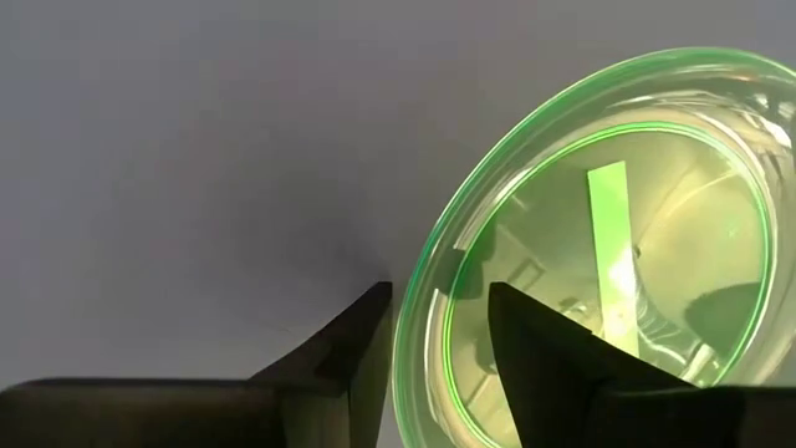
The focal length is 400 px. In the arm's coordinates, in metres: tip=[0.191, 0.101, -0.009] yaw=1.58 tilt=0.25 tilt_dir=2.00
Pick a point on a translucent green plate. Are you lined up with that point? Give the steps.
Translucent green plate: pixel (620, 210)
Going straight down, the gripper lands at: (429, 286)
Gap right in the image ≈ 0.060 m
Gap up in the image ≈ 0.020 m
Image right, in the arm's axes = (cos(yaw), sin(yaw)) = (cos(1.58), sin(1.58)) = (-0.009, 1.000)
Image up, in the arm's axes = (-sin(yaw), cos(yaw)) = (-1.000, -0.009)
Move = gap right × image right + gap up × image up = 0.060 × (-0.009, 1.000) + 0.020 × (-1.000, -0.009) = (-0.021, 0.060) m
Goal = tip + move = (0.191, 0.101) + (-0.021, 0.060) = (0.170, 0.161) m
Length of the move = √((-0.021)² + 0.060²) = 0.064 m
Lined up (within 0.02 m)? 0.064 ≥ 0.02, so no
